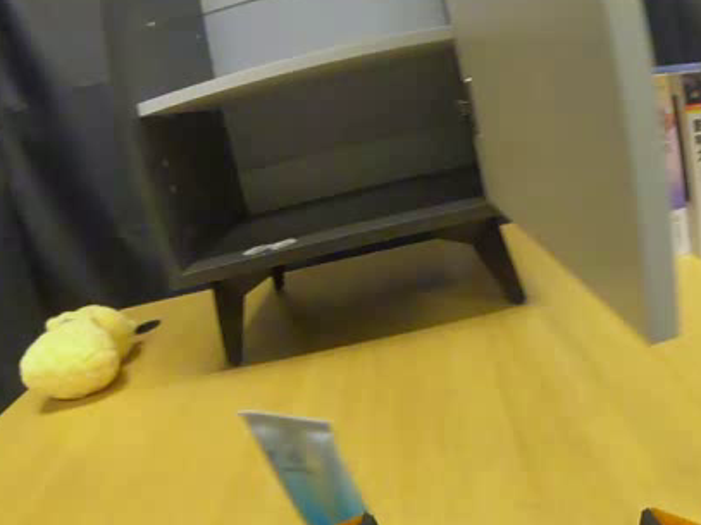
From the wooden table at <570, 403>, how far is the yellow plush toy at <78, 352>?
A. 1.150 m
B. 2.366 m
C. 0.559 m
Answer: C
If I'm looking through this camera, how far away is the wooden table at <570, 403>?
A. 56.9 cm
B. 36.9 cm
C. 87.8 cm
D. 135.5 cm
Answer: B
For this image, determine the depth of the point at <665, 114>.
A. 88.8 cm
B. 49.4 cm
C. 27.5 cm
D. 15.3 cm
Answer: B
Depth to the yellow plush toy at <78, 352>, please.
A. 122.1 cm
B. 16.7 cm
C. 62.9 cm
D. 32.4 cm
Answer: C
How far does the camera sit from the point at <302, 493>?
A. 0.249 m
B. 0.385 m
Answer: A
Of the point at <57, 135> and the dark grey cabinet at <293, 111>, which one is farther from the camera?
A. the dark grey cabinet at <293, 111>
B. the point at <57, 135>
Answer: B
